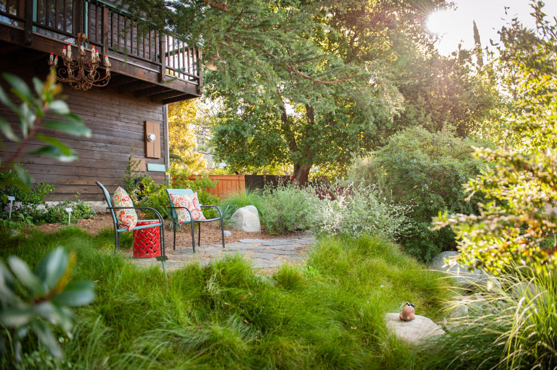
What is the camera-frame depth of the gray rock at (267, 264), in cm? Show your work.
Opposite edges: (253, 264), (283, 263)
True size parallel to the image plane ≈ 33.7 cm
Apparent size = √((283 - 253)² + (264 - 263)²) = 30 px
Focal length ≈ 370 px
Depth = focal length · true size / apparent size = 370 · 33.7 / 30 = 415.6 cm
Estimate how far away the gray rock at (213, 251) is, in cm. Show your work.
Opposite edges: (204, 251), (222, 249)
True size parallel to the image plane ≈ 25.7 cm
Apparent size = √((222 - 204)² + (251 - 249)²) = 18 px
Depth = focal length · true size / apparent size = 370 · 25.7 / 18 = 528.3 cm
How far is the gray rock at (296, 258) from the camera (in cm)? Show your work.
Opposite edges: (285, 258), (306, 257)
True size parallel to the image plane ≈ 26.3 cm
Apparent size = √((306 - 285)² + (258 - 257)²) = 21 px
Depth = focal length · true size / apparent size = 370 · 26.3 / 21 = 463.4 cm
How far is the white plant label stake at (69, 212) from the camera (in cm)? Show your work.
Opposite edges: (66, 207), (69, 225)
True size parallel to the image plane ≈ 33.8 cm
Apparent size = √((69 - 66)² + (225 - 207)²) = 18 px
Depth = focal length · true size / apparent size = 370 · 33.8 / 18 = 694.8 cm
